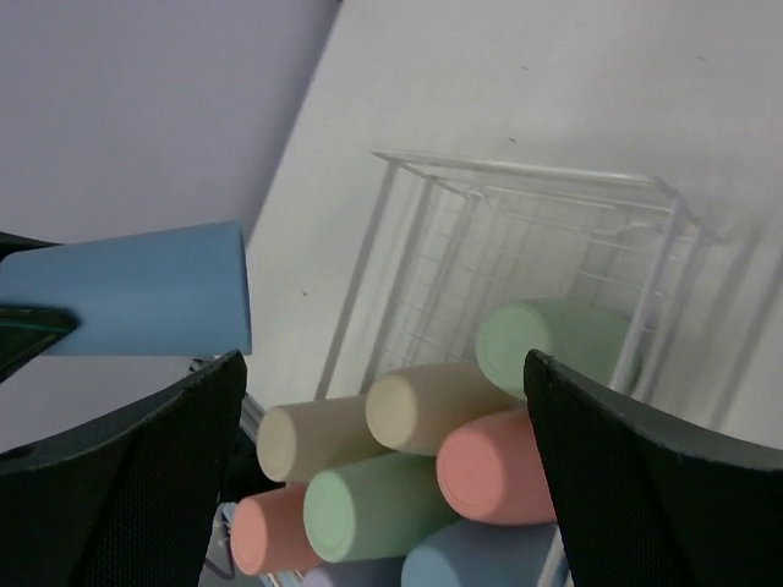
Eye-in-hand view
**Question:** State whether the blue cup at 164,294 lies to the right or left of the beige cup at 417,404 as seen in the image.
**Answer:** Left.

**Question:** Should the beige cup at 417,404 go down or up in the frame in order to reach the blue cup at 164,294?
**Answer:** Up.

